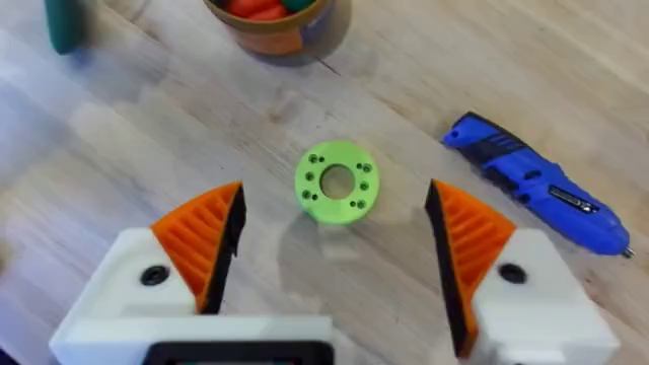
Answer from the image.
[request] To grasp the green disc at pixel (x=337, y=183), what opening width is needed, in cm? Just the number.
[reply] 8.7
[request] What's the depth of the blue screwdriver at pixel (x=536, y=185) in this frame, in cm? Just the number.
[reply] 36.5
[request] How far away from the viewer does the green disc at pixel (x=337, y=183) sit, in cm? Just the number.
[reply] 40.5
